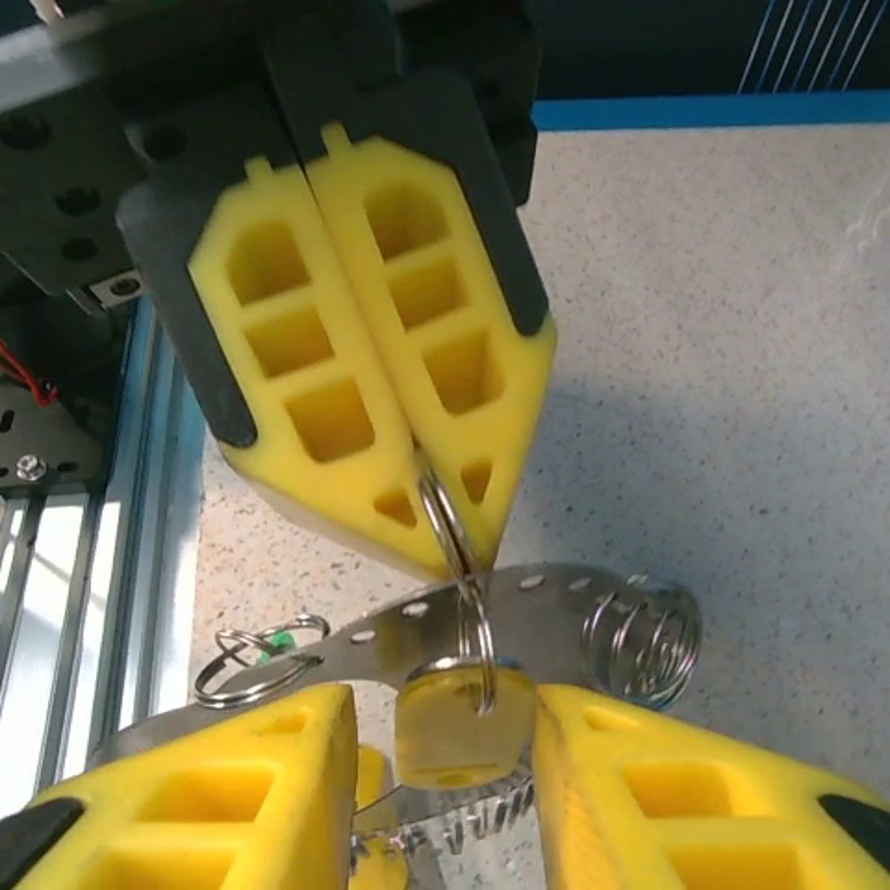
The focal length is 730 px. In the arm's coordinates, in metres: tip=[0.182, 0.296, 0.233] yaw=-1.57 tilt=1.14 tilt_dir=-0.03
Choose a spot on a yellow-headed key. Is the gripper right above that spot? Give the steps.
Yellow-headed key: at (453, 722)
Going straight down, the gripper lands at: (438, 762)
Offset right in the image ~ 0.002 m
Offset up in the image ~ 0.005 m
Image right, in the arm's axes = (cos(yaw), sin(yaw)) = (cos(-1.57), sin(-1.57)) = (0.001, -1.000)
Image up, in the arm's axes = (-sin(yaw), cos(yaw)) = (1.000, 0.001)
Move = offset right * image right + offset up * image up = 0.002 * (0.001, -1.000) + 0.005 * (1.000, 0.001) = (0.005, -0.002) m
Target = tip + move = (0.182, 0.296) + (0.005, -0.002) = (0.187, 0.294) m
Length of the move = sqrt(0.005**2 + (-0.002)**2) = 0.005 m
Lined up (within 0.02 m)? 0.005 < 0.02, so yes
